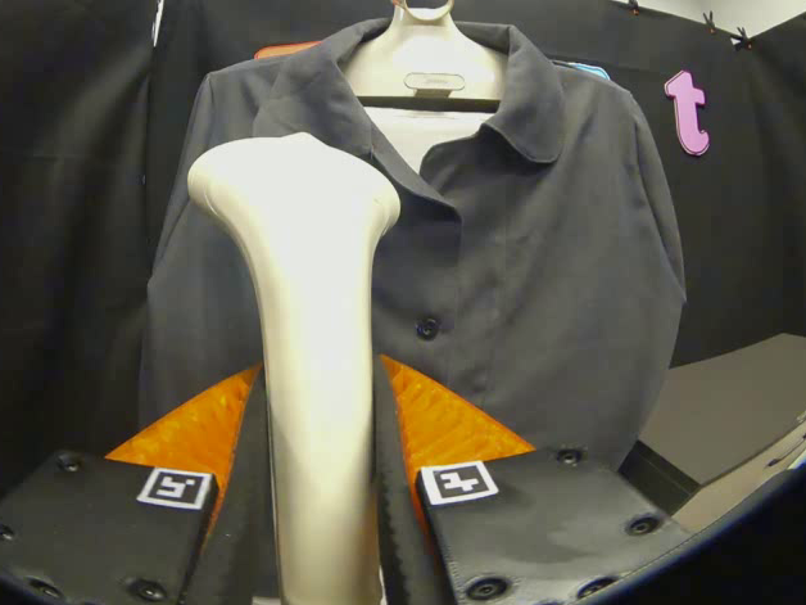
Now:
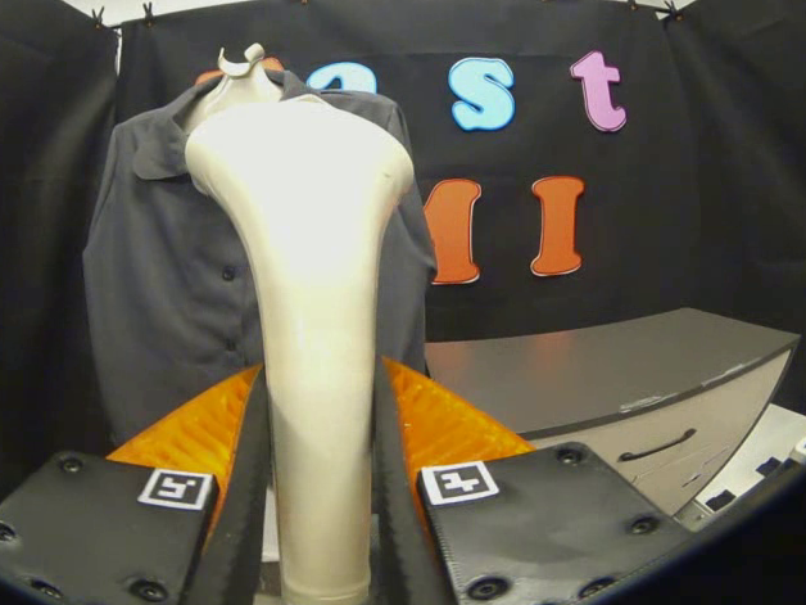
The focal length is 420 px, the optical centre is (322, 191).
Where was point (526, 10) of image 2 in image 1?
[621, 20]
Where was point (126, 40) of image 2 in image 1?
[168, 5]
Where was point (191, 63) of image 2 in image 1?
[249, 35]
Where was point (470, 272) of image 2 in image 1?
hidden
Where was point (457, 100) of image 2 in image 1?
hidden
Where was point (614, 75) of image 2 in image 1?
[700, 97]
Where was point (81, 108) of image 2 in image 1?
[111, 74]
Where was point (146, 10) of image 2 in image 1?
out of view
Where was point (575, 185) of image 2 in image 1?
hidden
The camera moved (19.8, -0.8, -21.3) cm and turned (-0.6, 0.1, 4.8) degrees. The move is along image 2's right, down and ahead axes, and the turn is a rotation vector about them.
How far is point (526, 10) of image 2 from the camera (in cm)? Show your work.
Same point in image 1: (621, 20)
Lens distortion: too large to triangulate
Depth by eye ≈ 121.9 cm
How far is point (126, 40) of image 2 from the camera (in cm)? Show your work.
Same point in image 1: (168, 5)
Lens distortion: too large to triangulate
Depth by eye ≈ 142.8 cm
